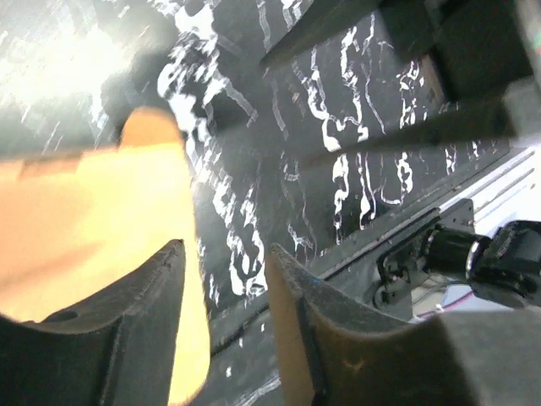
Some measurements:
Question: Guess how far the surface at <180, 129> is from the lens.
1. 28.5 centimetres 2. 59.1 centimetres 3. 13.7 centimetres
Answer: 1

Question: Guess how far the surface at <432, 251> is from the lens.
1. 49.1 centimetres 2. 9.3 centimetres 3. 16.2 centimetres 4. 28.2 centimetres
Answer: 1

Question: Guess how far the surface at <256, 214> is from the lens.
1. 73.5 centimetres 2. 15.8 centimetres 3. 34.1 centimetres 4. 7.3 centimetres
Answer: 3

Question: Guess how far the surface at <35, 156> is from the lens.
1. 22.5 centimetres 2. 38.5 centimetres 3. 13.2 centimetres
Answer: 1

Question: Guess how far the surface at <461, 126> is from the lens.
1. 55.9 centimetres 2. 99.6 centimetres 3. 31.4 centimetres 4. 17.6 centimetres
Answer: 4

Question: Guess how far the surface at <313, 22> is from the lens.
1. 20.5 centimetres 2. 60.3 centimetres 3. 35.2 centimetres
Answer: 1

